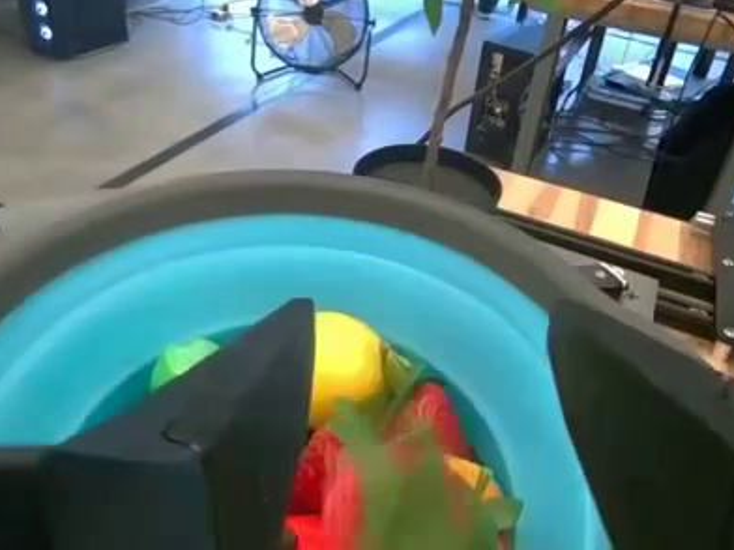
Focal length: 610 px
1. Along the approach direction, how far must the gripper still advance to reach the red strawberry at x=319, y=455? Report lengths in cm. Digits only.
4.9
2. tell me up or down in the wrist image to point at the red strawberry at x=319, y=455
down
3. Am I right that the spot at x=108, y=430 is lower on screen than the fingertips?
Yes.
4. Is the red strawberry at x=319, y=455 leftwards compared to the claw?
Yes.
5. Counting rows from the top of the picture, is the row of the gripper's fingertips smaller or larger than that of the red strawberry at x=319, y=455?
Smaller.
